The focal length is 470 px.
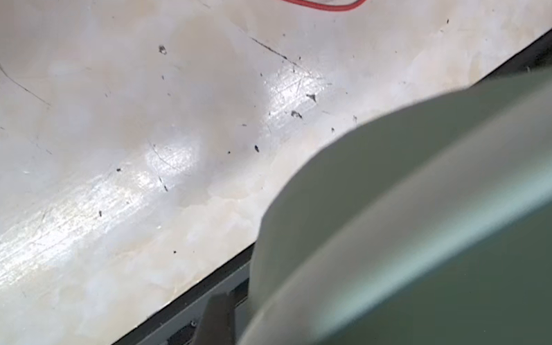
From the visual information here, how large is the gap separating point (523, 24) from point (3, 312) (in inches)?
15.18

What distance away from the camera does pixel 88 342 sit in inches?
9.86

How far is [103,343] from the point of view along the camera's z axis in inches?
10.04

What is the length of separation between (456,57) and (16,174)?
0.287 metres

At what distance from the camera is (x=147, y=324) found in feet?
0.875

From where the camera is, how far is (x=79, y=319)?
0.804 ft

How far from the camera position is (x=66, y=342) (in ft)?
0.803

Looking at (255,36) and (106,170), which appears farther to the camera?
(255,36)

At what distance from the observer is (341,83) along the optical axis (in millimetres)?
289

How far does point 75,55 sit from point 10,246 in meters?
0.087

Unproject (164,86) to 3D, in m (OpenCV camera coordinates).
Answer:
(-0.058, -0.042, 0.234)

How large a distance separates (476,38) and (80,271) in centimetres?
29.6

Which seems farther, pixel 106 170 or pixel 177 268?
pixel 177 268

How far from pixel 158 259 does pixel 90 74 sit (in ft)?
0.324

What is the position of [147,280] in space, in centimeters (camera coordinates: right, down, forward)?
(-6.8, 5.0, 25.8)

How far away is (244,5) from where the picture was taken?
0.244 m

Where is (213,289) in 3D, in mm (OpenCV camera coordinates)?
(-36, 58, 279)

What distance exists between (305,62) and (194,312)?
5.73 inches

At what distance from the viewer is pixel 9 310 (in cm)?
22.7

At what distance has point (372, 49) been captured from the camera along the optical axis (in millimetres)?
295
